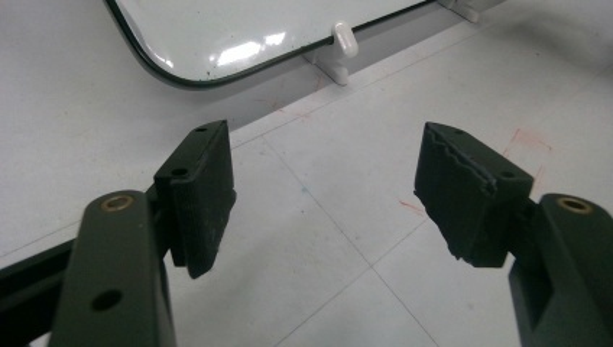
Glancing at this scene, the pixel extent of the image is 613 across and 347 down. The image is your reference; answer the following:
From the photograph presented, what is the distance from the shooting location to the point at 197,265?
84 millimetres

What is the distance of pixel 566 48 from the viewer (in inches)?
11.29

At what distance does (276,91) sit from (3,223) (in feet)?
0.49

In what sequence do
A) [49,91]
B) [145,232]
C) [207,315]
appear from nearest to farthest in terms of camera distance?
1. [145,232]
2. [207,315]
3. [49,91]

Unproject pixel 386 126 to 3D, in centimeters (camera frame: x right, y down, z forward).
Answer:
(5.1, -3.0, 20.0)

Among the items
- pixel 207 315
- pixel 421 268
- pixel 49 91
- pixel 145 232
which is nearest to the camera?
pixel 145 232

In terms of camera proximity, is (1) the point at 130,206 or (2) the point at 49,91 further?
(2) the point at 49,91

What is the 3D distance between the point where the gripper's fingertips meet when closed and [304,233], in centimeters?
5.5

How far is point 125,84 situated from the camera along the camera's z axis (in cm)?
19.0

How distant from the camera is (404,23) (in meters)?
0.27

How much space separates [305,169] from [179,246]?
0.10m

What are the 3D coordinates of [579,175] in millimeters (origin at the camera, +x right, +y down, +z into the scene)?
(174, 1, 199)

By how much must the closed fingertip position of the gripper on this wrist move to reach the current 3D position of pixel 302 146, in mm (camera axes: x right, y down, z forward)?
(-7, -11, 73)

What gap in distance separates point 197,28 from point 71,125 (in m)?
0.09

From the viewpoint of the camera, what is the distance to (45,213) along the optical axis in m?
0.14

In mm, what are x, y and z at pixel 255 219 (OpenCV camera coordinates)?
(-25, 22, 152)

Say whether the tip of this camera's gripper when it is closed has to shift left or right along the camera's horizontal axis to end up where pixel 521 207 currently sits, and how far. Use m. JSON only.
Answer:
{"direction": "right", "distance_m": 0.049}

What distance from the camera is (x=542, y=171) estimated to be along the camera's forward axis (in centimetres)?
19.7

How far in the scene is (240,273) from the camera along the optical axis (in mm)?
137

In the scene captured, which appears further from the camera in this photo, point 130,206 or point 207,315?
point 207,315

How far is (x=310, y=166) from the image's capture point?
174mm

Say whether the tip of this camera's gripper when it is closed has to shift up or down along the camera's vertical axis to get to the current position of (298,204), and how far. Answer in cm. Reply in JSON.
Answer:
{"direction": "down", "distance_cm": 2.0}

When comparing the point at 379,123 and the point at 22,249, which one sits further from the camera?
the point at 379,123

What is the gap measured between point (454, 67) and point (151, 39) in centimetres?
21.6

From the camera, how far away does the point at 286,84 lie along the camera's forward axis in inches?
8.24

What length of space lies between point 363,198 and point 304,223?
3.6 centimetres

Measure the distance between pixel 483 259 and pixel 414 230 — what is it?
0.254ft
